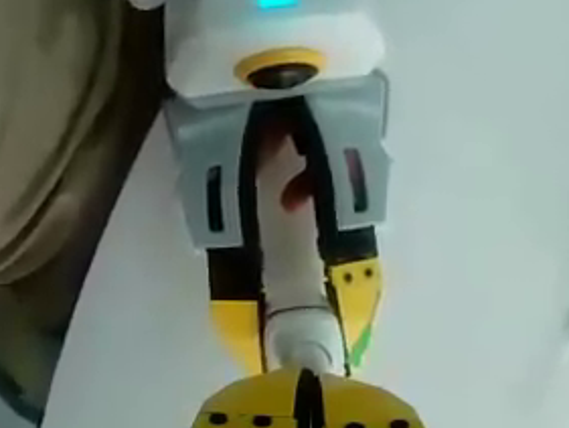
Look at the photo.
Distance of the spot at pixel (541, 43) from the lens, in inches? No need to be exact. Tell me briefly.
It's roughly 10 inches from the lens.
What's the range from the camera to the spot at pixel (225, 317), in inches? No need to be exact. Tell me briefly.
7 inches or so.
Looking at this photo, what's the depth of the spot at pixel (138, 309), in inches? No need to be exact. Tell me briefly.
The camera is 9 inches from the spot at pixel (138, 309).
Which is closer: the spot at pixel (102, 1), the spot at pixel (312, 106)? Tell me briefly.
The spot at pixel (312, 106), it seems.
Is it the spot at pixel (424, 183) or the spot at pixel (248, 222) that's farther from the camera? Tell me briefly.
That would be the spot at pixel (424, 183).
